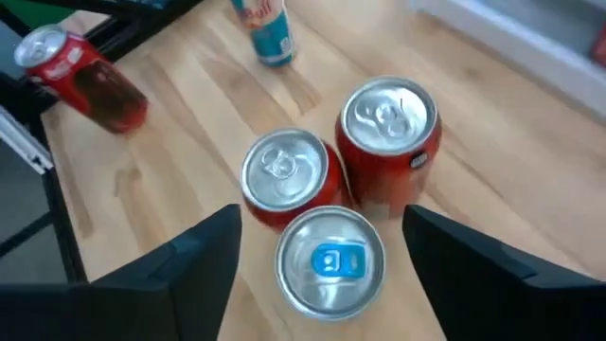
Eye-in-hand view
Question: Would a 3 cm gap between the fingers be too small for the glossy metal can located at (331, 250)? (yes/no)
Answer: Yes.

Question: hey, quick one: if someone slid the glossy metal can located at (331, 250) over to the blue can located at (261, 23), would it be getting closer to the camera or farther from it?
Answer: Farther.

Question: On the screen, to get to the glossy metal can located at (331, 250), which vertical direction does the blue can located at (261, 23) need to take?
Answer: Down.

